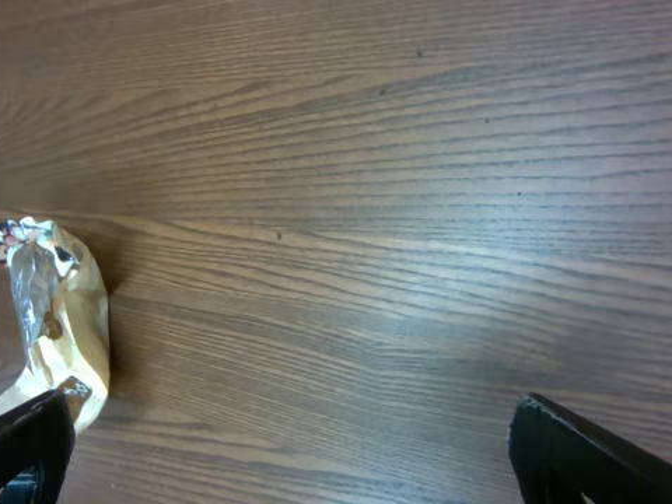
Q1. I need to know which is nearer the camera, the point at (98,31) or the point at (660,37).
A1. point at (660,37)

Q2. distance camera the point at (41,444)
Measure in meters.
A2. 0.079

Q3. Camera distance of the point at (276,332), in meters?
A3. 0.350

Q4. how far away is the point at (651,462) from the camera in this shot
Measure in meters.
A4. 0.069

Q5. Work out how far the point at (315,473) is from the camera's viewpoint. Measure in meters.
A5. 0.332

